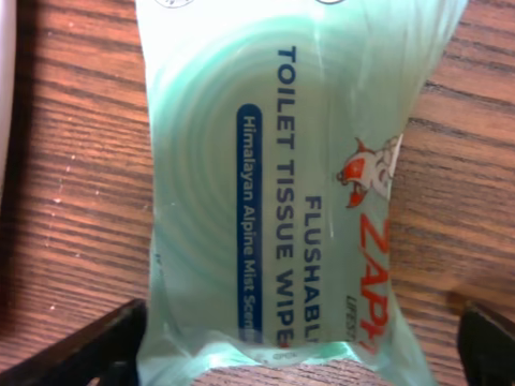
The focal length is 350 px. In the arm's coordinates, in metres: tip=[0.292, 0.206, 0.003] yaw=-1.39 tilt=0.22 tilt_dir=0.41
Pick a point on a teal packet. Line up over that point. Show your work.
Teal packet: at (285, 78)
Going straight down, the gripper lands at: (301, 319)
Gap right in the picture ≈ -0.002 m
Gap up in the picture ≈ 0.061 m
Picture right, in the arm's axes = (cos(yaw), sin(yaw)) = (cos(-1.39), sin(-1.39)) = (0.180, -0.984)
Picture up, in the arm's axes = (-sin(yaw), cos(yaw)) = (0.984, 0.180)
Move = gap right × picture right + gap up × picture up = -0.002 × (0.180, -0.984) + 0.061 × (0.984, 0.180) = (0.060, 0.013) m
Target = tip + move = (0.292, 0.206) + (0.060, 0.013) = (0.352, 0.219) m
Length of the move = √(0.060² + 0.013²) = 0.061 m
Lined up before the move (within 0.02 m)? 0.061 ≥ 0.02, so no
